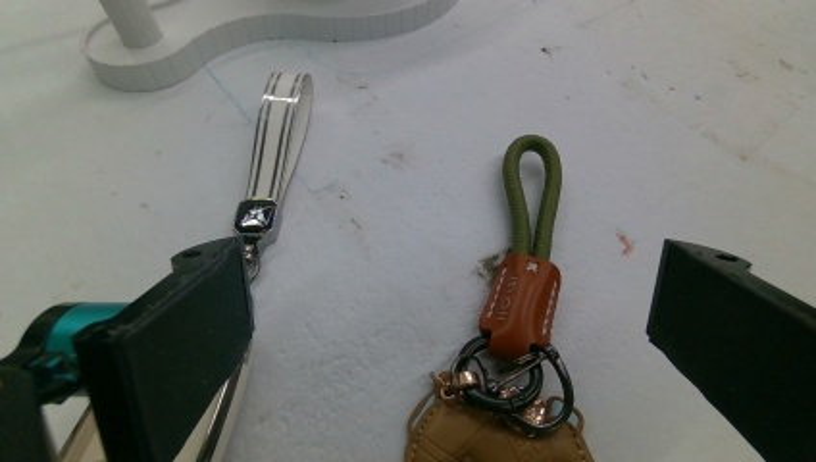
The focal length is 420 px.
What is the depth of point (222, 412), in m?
0.124
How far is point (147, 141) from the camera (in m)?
0.199
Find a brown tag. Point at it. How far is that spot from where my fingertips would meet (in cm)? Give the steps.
Where the fingertips would meet: pixel (443, 258), depth ~ 11.4 cm
Brown tag: pixel (522, 299), depth ~ 14.5 cm
Forward = object depth - fingertip depth = 14.5 - 11.4 = 3.1 cm
Right of the fingertips ~ 3.0 cm
Down from the fingertips ~ 1.6 cm
Total distance = sqrt(forward**2 + right**2 + down**2) = sqrt(3.1**2 + 3.0**2 + 1.6**2) = 4.6 cm
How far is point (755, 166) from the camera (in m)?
0.203
